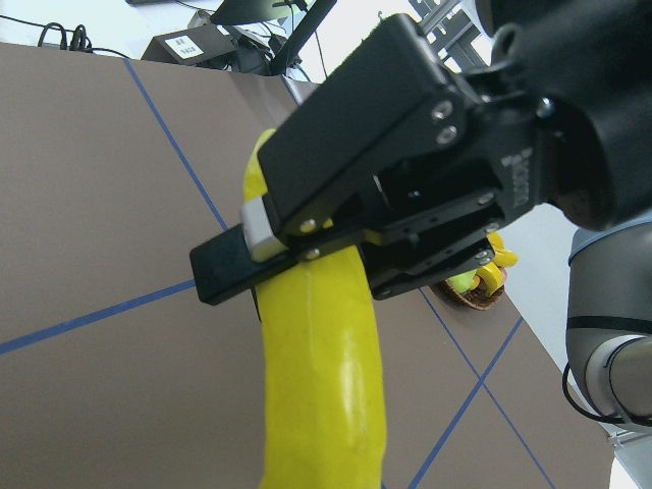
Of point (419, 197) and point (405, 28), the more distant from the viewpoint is point (419, 197).
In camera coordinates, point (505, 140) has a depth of 0.146 meters.
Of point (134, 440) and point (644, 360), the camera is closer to point (644, 360).
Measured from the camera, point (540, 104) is 0.141 meters away.
